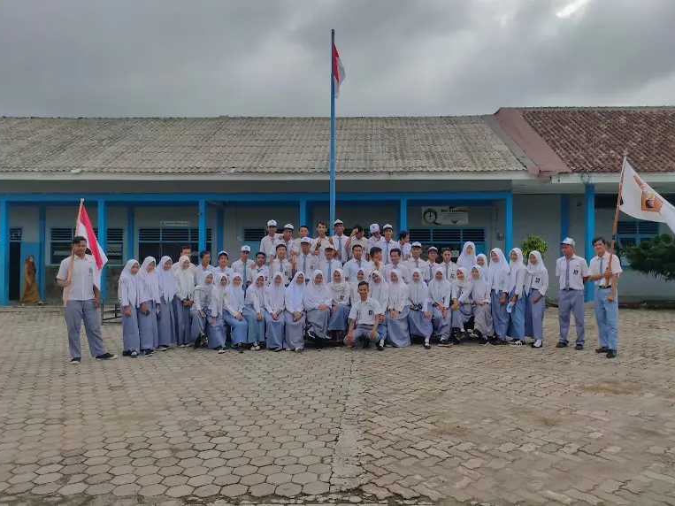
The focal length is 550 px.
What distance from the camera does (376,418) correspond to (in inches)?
185

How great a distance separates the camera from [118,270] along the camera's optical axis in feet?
49.7

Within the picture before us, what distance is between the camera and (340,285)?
8.54 metres

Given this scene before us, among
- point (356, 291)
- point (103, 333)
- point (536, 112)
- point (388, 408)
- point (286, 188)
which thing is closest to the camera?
point (388, 408)

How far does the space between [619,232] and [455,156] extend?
5203 millimetres

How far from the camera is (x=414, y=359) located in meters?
7.34

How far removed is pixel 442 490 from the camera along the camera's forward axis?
11.0ft

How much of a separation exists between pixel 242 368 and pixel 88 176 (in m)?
8.41

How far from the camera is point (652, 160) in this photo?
13.1m

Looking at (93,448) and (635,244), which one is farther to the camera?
(635,244)

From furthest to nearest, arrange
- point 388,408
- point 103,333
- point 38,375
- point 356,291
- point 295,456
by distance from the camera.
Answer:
point 103,333
point 356,291
point 38,375
point 388,408
point 295,456

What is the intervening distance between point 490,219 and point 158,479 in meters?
12.6

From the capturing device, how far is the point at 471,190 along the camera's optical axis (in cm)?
1358

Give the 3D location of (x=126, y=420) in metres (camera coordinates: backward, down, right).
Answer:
(-4.72, 1.44, -1.81)

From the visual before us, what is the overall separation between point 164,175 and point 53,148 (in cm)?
419

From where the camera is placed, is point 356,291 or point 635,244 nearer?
point 356,291

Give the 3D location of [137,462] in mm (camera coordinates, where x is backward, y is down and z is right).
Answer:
(-3796, 1444, -1380)

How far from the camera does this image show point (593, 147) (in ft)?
46.4

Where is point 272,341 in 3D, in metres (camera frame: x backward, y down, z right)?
(-8.21, 1.33, -0.97)

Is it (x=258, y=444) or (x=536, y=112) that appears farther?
(x=536, y=112)

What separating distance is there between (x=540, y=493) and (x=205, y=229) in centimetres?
1218

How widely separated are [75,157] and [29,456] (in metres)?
11.7

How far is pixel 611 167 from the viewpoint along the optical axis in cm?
1282
